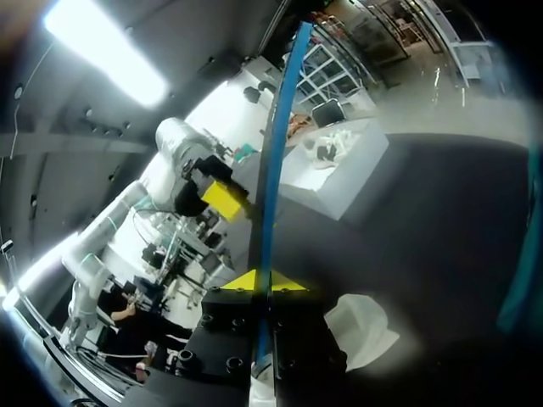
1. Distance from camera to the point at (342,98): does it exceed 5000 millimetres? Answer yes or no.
no
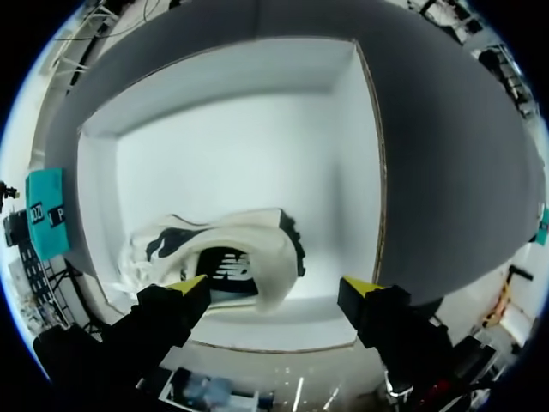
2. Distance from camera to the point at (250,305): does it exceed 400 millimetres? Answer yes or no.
no
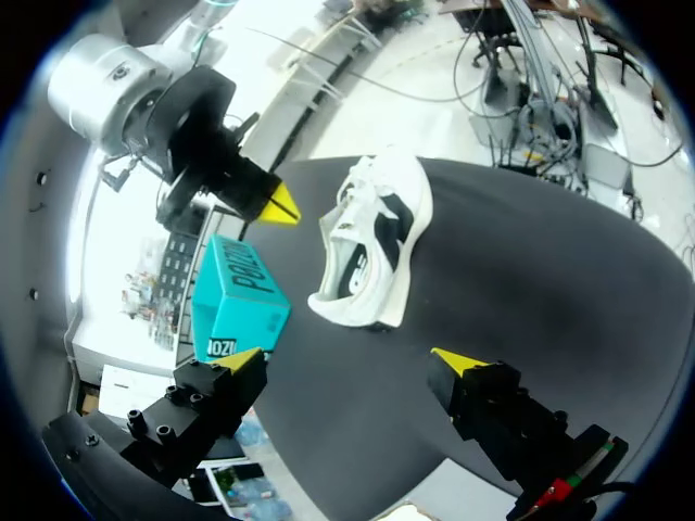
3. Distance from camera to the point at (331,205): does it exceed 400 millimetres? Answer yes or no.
yes
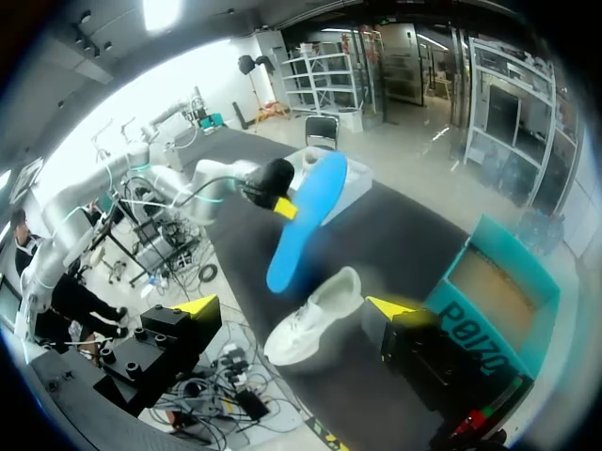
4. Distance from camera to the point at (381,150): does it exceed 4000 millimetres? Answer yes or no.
no
